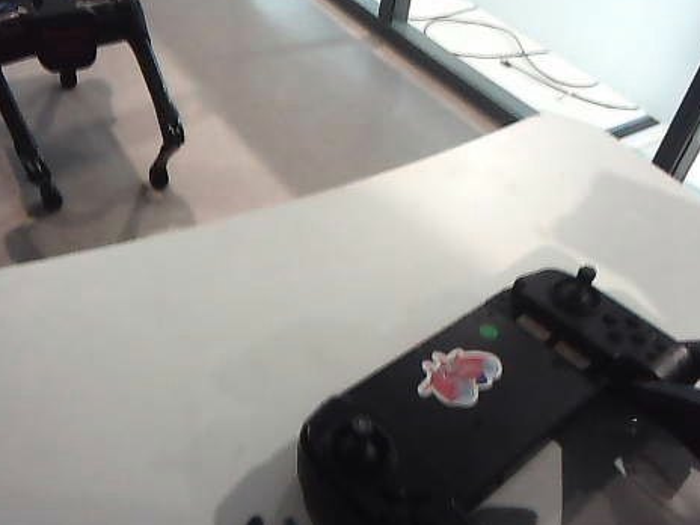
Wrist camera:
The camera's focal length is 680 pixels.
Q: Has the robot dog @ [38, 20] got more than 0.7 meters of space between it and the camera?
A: Yes.
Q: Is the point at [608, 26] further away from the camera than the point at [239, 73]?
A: No.
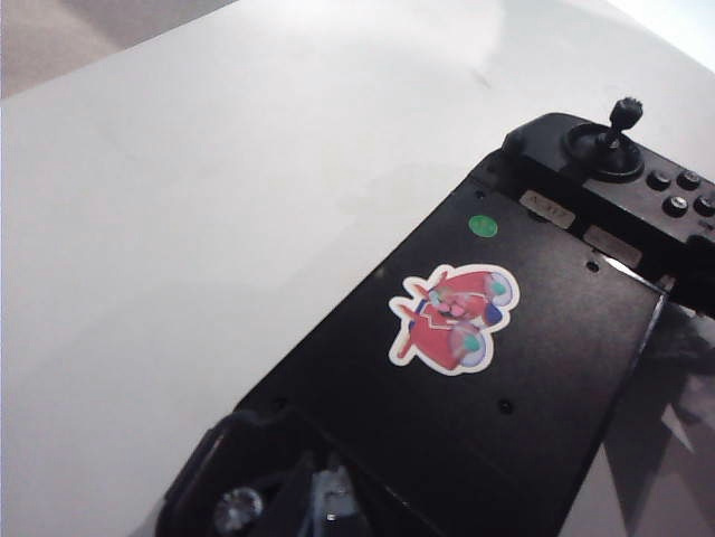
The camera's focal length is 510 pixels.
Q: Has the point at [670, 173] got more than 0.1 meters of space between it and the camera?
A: Yes.
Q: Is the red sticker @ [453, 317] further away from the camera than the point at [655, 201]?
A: No.
